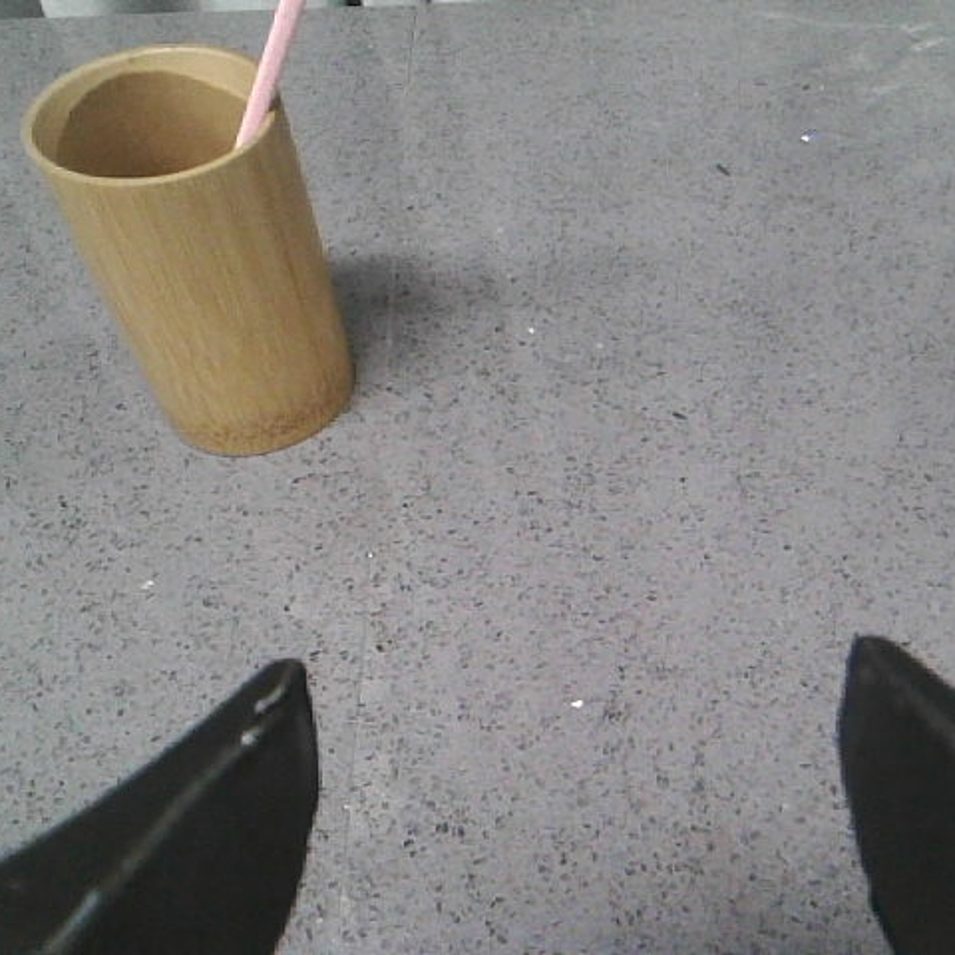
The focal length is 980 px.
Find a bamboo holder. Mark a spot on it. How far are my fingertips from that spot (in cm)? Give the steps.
Where the fingertips would meet: at (596, 723), depth: about 11.7 cm
Bamboo holder: at (199, 259), depth: about 31.1 cm
Ahead = object depth - fingertip depth = 31.1 - 11.7 = 19.4 cm
Right of the fingertips: about -12.0 cm
Down from the fingertips: about -9.4 cm
Total distance = sqrt(ahead^2 + right^2 + down^2) = sqrt(19.4^2 + (-12.0)^2 + (-9.4)^2) = 24.7 cm
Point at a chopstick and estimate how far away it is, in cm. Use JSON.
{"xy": [271, 70], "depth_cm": 30.2}
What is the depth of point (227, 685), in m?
0.33
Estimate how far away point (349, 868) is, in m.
0.29
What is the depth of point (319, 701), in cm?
32.5
